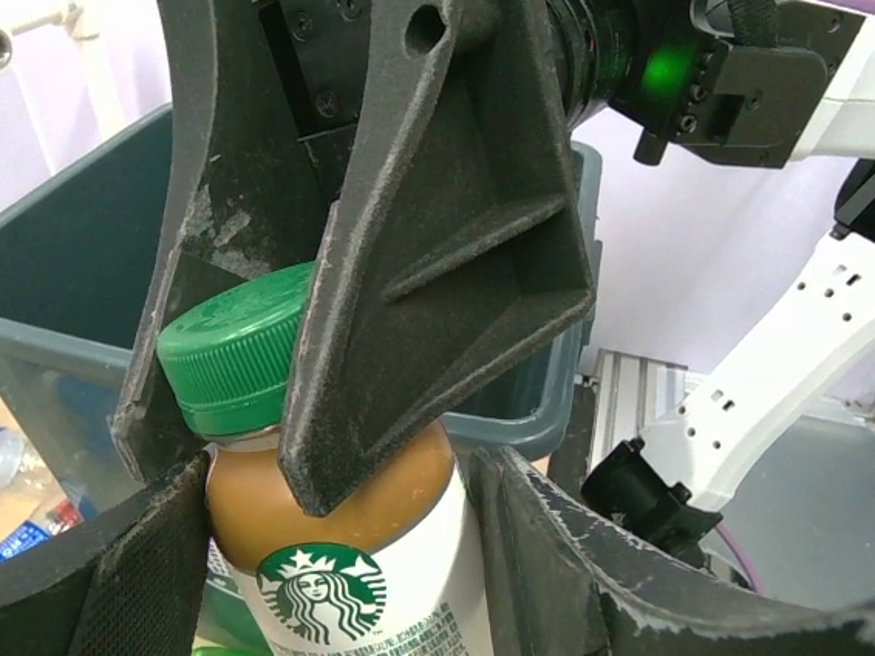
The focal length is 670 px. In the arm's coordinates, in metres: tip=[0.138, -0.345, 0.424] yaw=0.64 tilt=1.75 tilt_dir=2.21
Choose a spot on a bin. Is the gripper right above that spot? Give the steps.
Bin: at (22, 282)
Where the gripper would land: (359, 458)
Offset right in the image: about -0.206 m
Offset up in the image: about 0.218 m
Image right, in the arm's axes = (cos(yaw), sin(yaw)) = (cos(0.64), sin(0.64)) = (0.802, 0.597)
Image up, in the arm's axes = (-sin(yaw), cos(yaw)) = (-0.597, 0.802)
Move = offset right * image right + offset up * image up = -0.206 * (0.802, 0.597) + 0.218 * (-0.597, 0.802) = (-0.295, 0.052) m
Target = tip + move = (0.138, -0.345) + (-0.295, 0.052) = (-0.157, -0.293) m
Length of the move = sqrt((-0.295)^2 + 0.052^2) = 0.300 m
Lined up (within 0.02 m)? 0.300 >= 0.02, so no
